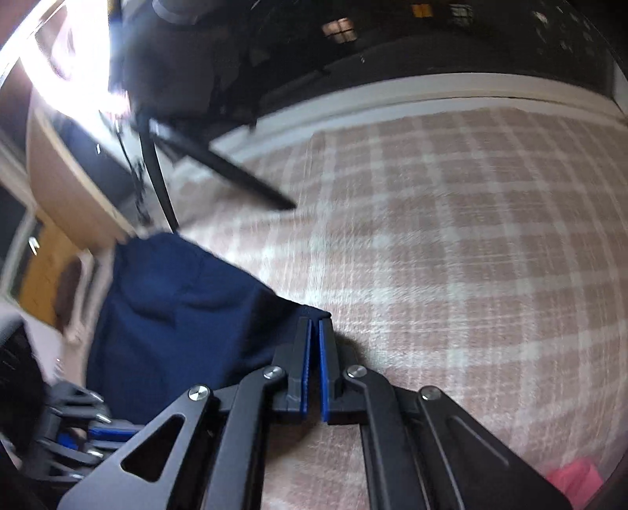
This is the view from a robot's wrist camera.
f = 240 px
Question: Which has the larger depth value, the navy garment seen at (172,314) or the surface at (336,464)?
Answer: The navy garment seen at (172,314) is more distant.

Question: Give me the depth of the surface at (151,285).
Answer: The depth is 23.7 centimetres.

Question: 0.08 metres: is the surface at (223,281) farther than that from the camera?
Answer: Yes.

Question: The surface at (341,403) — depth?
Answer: 6.6 centimetres, roughly.

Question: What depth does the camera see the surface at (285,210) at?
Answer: Close to 20.6 centimetres.

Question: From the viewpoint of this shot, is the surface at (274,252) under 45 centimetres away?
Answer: Yes.

